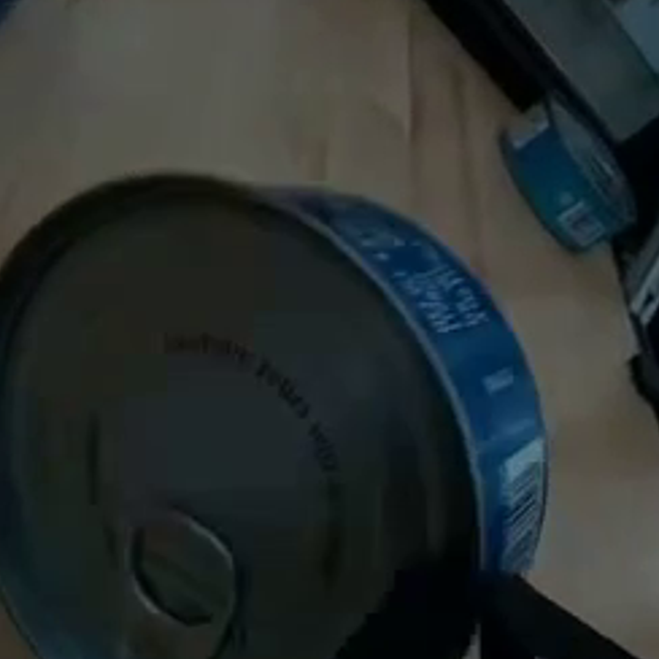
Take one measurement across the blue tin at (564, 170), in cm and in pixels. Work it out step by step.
Actual size ~ 7.8 cm
Edges: (527, 114), (610, 238)
Size in the image = sqrt((610 - 527)**2 + (238 - 114)**2) = 149 px
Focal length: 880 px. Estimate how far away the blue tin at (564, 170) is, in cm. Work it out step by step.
Depth = focal length * actual size / size in the image = 880 * 7.8 / 149 = 46.1 cm
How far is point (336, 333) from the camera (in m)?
0.10
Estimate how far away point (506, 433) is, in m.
0.11
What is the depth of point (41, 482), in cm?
12.9
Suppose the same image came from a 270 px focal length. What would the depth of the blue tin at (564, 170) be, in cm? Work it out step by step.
Depth = focal length * actual size / size in the image = 270 * 7.8 / 149 = 14.1 cm
